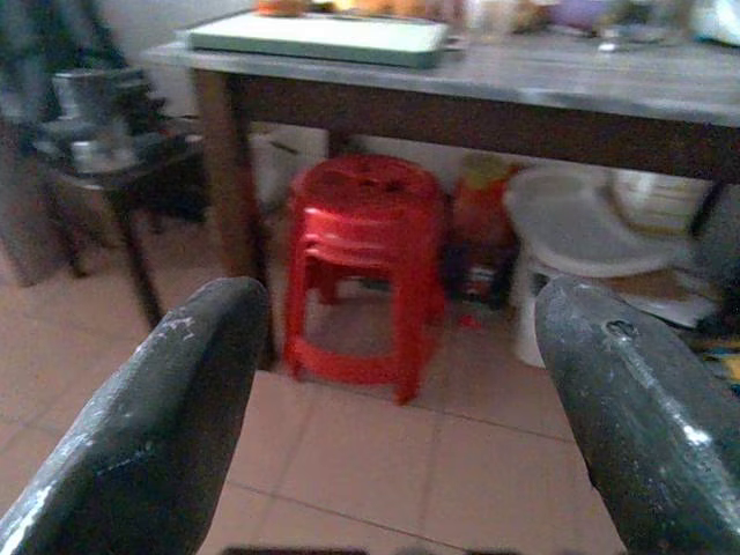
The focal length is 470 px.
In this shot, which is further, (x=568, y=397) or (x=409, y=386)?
(x=409, y=386)

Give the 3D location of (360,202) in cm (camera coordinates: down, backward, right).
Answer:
(-13.4, -86.6, -2.4)

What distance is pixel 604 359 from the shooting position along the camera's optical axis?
73 millimetres

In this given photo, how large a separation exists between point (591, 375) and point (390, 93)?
0.614 metres

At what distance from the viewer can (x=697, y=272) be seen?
104.9cm

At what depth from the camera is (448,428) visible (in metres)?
1.007

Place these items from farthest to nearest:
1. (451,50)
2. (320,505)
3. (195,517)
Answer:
(320,505) → (451,50) → (195,517)

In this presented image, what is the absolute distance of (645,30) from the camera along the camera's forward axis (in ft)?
2.981

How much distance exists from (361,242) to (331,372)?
0.315 meters

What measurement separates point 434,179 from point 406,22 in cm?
28.4

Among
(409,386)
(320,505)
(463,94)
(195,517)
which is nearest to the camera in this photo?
(195,517)

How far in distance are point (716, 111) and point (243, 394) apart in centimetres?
63.6

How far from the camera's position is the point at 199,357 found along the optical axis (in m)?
0.067

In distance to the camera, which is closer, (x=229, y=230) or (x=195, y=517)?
(x=195, y=517)

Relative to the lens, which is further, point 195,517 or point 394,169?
point 394,169

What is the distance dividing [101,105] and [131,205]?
198mm

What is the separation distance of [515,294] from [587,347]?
3.850ft

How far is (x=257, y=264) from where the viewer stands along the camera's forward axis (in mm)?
936

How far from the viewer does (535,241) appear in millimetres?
1056

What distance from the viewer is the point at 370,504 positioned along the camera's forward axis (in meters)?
0.878

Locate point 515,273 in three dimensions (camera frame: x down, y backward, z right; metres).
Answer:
(-0.006, -1.210, 0.363)

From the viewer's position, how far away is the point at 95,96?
90.8cm

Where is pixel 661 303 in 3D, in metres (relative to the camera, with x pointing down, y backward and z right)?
(0.056, -0.960, 0.589)
